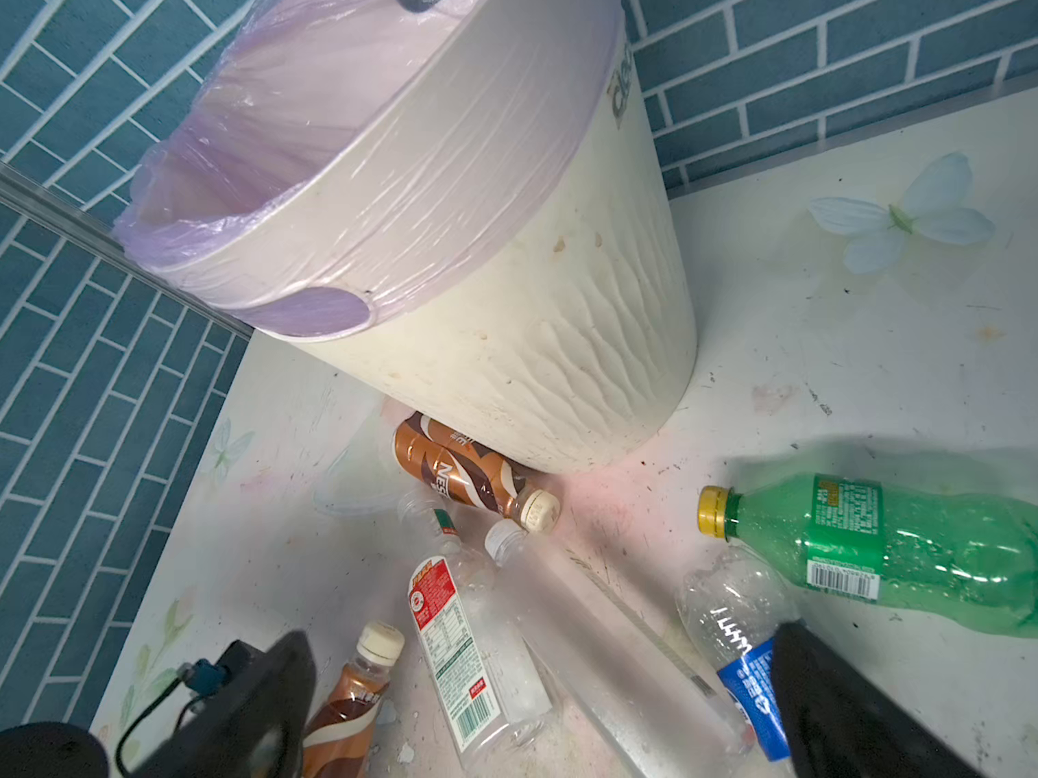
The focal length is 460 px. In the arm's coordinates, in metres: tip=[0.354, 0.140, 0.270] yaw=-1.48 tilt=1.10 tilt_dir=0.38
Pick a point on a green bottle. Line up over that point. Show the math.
Green bottle: pixel (966, 559)
Spot straight below the gripper: (720, 679)
Gap right in the image ~ 0.122 m
Gap up in the image ~ 0.043 m
Image right, in the arm's axes = (cos(yaw), sin(yaw)) = (cos(-1.48), sin(-1.48)) = (0.091, -0.996)
Image up, in the arm's axes = (-sin(yaw), cos(yaw)) = (0.996, 0.091)
Move = gap right * image right + gap up * image up = 0.122 * (0.091, -0.996) + 0.043 * (0.996, 0.091) = (0.054, -0.118) m
Target = tip + move = (0.354, 0.140) + (0.054, -0.118) = (0.408, 0.022) m
Length of the move = sqrt(0.054**2 + (-0.118)**2) = 0.130 m
Lined up before moving (within 0.02 m)? 0.130 >= 0.02, so no
